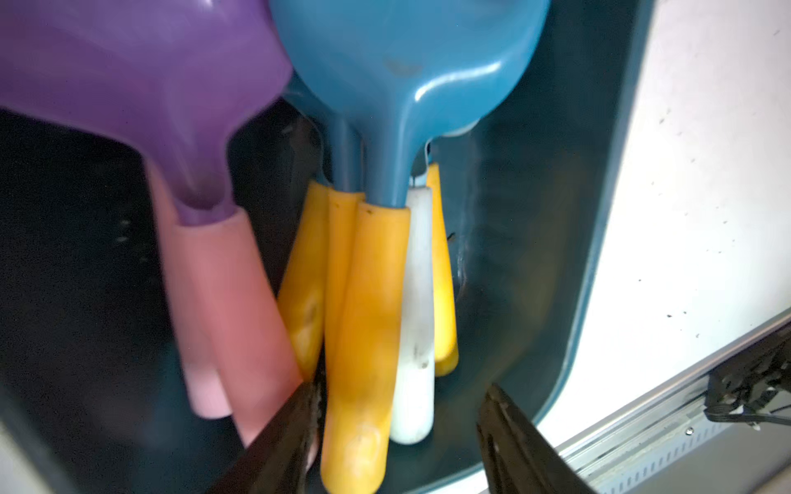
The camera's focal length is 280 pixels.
You point straight at the yellow handle at pixel (366, 352) after moving 0.9 cm to the left and 2.4 cm up.
In camera coordinates, the yellow handle at pixel (366, 352) has a depth of 8.2 cm.
